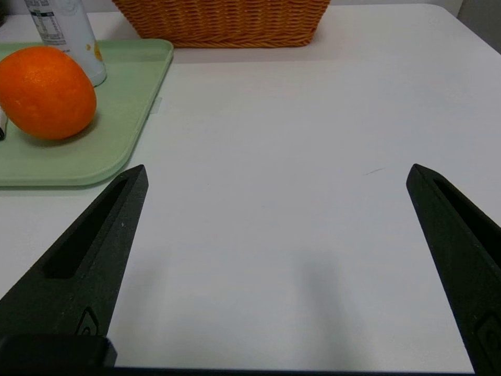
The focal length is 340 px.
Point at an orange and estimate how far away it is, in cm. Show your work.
Position in the image: (41, 84)
Edge pixels: (10, 118), (79, 66)
Apparent size = sqrt((79 - 10)**2 + (118 - 66)**2) = 86 px
Physical size ~ 6.9 cm
Depth = focal length * physical size / apparent size = 340 * 6.9 / 86 = 27.3 cm
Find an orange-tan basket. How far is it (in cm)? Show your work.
Position in the image: (219, 24)
Edge pixels: (131, 23), (318, 23)
Apparent size = 318 - 131 = 187 px
Physical size ~ 23.0 cm
Depth = focal length * physical size / apparent size = 340 * 23.0 / 187 = 41.8 cm
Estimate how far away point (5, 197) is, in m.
0.259
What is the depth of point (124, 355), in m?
0.174
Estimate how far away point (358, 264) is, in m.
0.208
